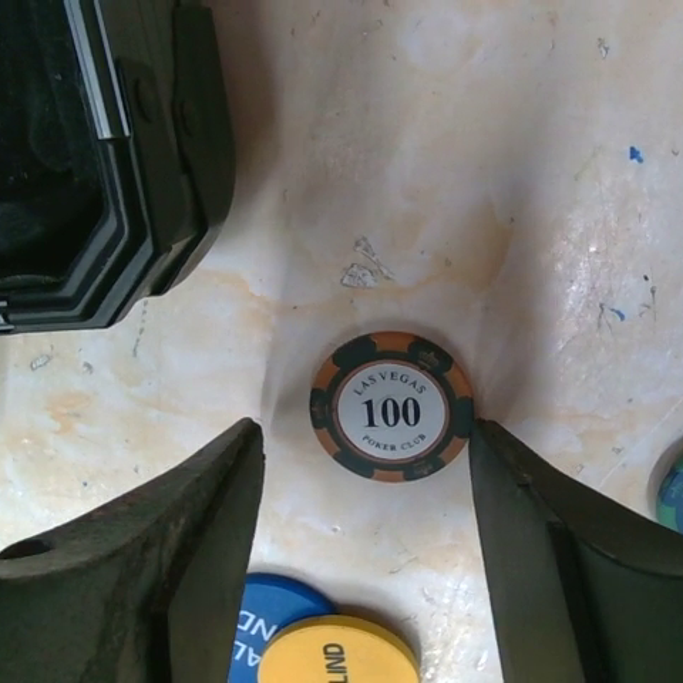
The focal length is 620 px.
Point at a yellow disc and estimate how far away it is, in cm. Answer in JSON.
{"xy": [333, 648], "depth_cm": 17.3}
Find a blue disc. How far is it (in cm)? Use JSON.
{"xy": [282, 601], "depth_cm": 17.3}
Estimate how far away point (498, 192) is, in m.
0.131
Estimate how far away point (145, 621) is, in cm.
7.3
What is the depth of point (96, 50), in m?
0.080
